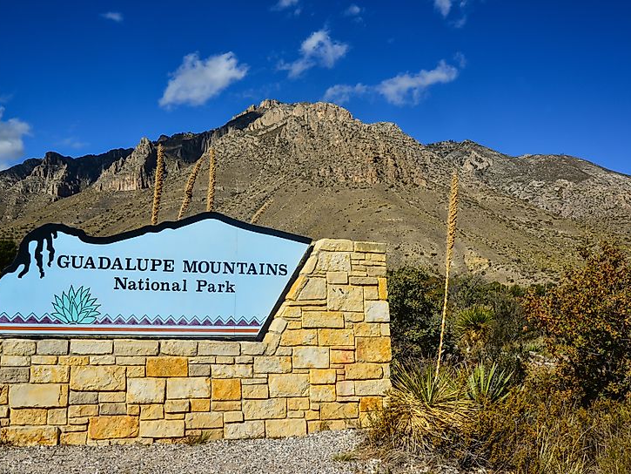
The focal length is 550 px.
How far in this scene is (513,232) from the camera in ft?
157

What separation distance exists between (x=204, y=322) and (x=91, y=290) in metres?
1.46

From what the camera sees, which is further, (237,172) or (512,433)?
(237,172)

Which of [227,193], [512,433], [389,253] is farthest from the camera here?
[227,193]

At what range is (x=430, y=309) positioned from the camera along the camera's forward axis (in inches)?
524

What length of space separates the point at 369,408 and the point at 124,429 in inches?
124

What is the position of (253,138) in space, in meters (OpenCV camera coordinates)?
(-8.90, -14.08, 78.64)

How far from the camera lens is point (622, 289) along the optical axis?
322 inches

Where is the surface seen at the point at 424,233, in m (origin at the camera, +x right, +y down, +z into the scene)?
(8.78, -0.25, 44.63)

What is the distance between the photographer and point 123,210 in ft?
205

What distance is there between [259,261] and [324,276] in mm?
912

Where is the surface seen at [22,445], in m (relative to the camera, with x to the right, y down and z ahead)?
(-3.37, 2.40, 6.20)

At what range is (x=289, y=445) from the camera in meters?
6.61

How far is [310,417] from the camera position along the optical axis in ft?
23.5

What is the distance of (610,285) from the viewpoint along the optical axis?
26.7 feet

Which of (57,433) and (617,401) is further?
(617,401)

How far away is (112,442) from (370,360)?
342cm

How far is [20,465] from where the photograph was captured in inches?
217

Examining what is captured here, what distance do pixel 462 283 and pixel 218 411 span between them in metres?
16.6

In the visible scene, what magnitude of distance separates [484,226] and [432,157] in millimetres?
26709

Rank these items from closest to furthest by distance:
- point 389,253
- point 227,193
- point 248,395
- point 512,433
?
point 512,433 < point 248,395 < point 389,253 < point 227,193

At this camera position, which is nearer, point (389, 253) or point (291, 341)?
point (291, 341)

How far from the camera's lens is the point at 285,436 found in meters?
7.01
